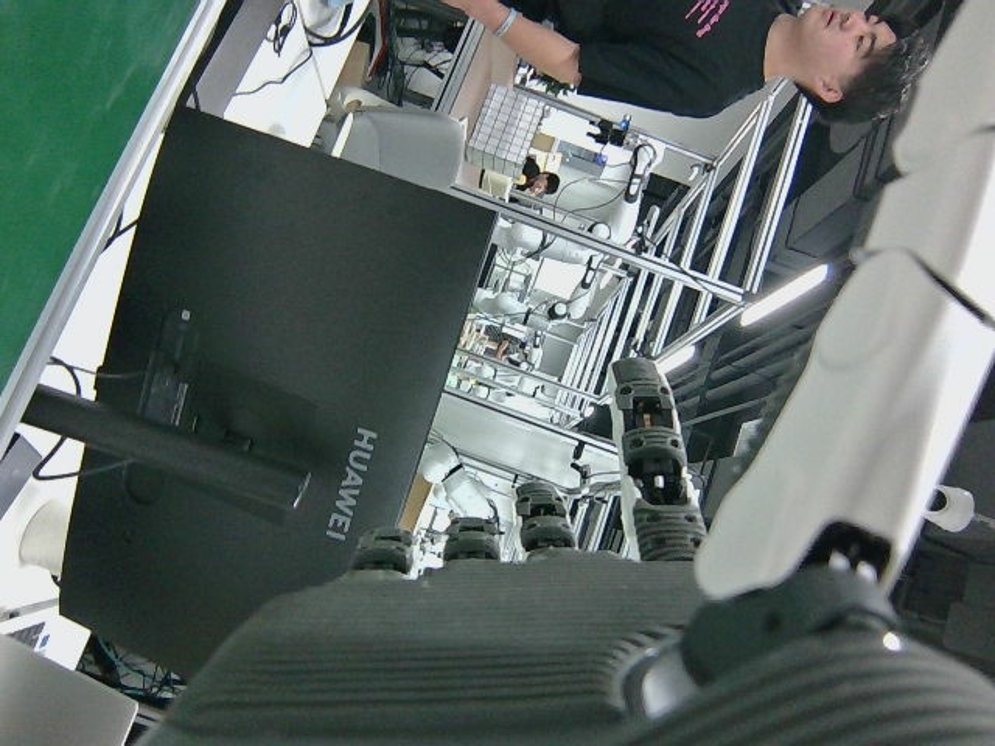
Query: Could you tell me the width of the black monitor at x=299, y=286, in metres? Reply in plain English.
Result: That'd be about 0.306 metres.
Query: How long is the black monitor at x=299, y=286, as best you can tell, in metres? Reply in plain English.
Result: I'd guess 0.494 metres.
